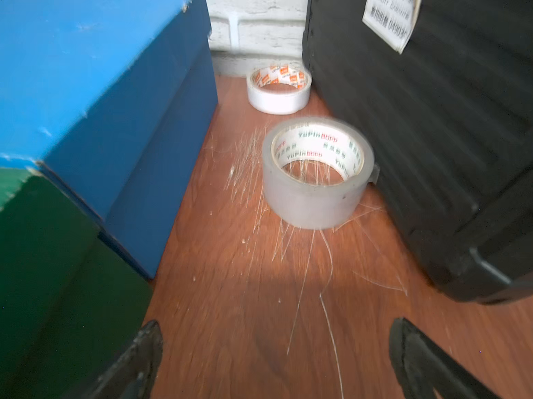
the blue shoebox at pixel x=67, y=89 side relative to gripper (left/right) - left
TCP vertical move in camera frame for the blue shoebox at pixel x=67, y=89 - up
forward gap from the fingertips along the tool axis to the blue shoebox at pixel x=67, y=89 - 5.9 centimeters
